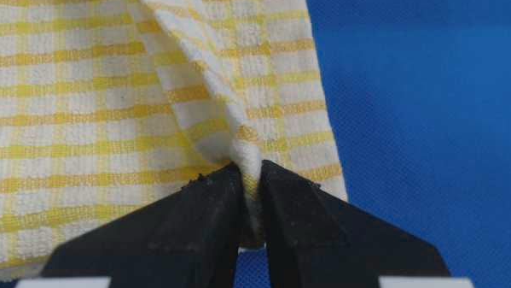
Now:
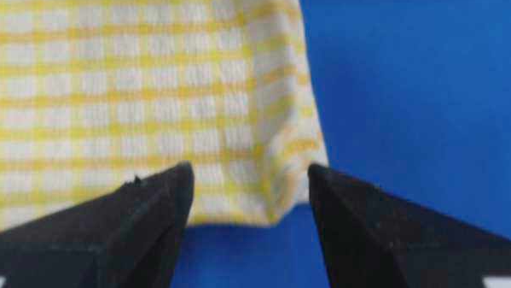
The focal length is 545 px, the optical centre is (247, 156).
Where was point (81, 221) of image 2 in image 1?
on the gripper
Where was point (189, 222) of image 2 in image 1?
hidden
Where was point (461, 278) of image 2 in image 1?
on the gripper
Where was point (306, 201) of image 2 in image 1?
hidden
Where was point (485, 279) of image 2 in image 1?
on the gripper
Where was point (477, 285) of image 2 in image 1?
on the gripper
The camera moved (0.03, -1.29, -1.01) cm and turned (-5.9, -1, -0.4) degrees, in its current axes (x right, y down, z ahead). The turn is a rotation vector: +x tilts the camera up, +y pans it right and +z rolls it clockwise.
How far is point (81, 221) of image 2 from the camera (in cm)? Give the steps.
In image 1: it moves with the camera, so can't triangulate
Depth by eye ≈ 9.9 cm
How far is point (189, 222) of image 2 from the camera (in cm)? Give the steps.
In image 1: hidden, so can't triangulate
Depth by eye ≈ 20.4 cm
